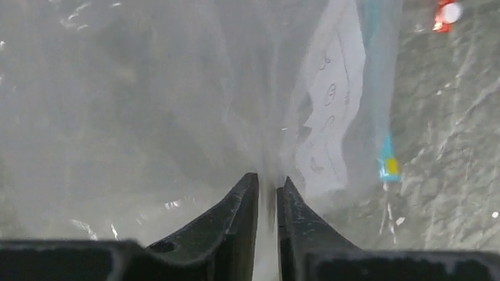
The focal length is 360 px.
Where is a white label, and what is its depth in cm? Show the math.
Location: (336, 88)
Edges: (317, 195), (348, 1)
Size in the image = √((348 - 317)² + (195 - 1)²) = 196 px
True size ≈ 16.0 cm
Depth = focal length × true size / size in the image = 360 × 16.0 / 196 = 29.4 cm
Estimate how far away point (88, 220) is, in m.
0.094
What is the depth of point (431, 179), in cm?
33.1
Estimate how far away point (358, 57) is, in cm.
29.4
